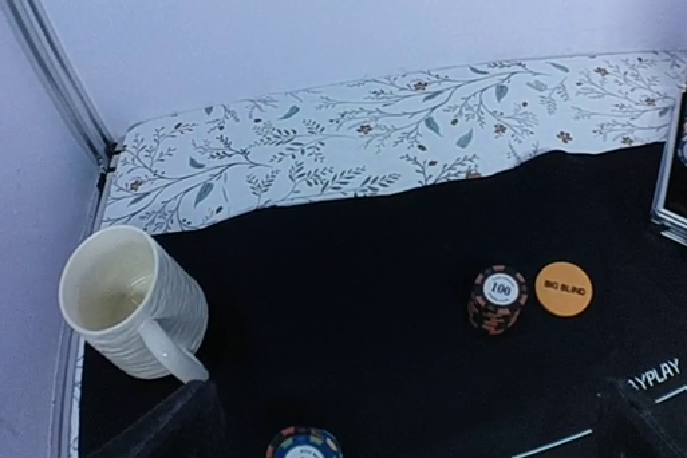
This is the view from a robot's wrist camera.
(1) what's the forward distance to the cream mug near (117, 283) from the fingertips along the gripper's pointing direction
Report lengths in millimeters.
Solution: About 190 mm along the axis.
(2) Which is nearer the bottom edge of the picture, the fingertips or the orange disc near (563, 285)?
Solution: The fingertips are nearer the bottom of the picture than the orange disc near (563, 285).
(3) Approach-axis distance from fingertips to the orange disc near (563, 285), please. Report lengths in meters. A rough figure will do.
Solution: That'd be 0.22 m.
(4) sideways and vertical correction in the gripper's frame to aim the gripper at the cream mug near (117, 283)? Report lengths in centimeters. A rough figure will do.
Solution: In the gripper frame, pointing the fingers straight at the cream mug near (117, 283) calls for a shift of 24 cm left and 13 cm down.
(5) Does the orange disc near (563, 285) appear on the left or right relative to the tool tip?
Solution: I'm going with right.
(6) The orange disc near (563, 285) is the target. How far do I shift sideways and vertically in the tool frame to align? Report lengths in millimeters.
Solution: Move the gripper 127 mm right and 141 mm down.
